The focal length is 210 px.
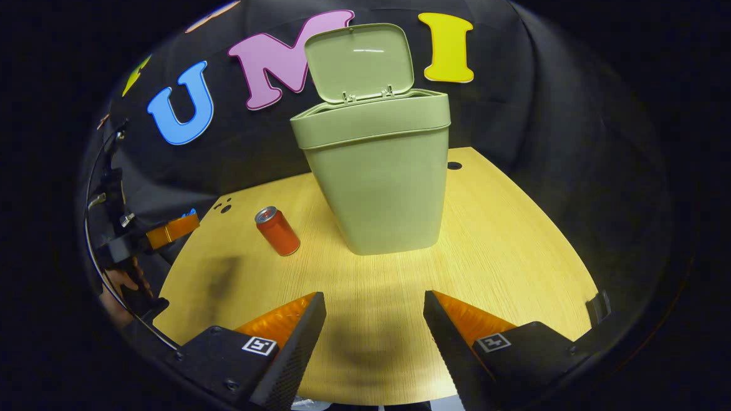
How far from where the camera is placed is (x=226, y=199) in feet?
2.491

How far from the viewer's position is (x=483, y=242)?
31.7 cm

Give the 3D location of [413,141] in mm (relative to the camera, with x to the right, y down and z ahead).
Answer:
(53, -81, 210)

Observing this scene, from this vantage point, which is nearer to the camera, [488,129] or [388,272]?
[388,272]

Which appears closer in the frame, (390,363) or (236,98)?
(390,363)

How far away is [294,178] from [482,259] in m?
0.673

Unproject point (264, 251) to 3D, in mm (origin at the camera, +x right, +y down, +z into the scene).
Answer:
(-244, 122, 431)

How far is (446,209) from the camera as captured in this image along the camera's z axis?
0.409 meters

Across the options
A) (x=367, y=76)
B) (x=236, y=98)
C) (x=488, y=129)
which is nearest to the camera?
(x=367, y=76)

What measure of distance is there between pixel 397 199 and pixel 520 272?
0.836ft

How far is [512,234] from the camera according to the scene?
12.16 inches

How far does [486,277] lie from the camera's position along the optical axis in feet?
0.853

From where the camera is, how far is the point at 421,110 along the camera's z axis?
184 mm

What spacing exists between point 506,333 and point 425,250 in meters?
0.283

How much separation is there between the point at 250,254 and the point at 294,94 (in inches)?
19.23

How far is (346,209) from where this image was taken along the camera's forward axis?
0.285 m

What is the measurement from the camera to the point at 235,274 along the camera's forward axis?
38.1 cm

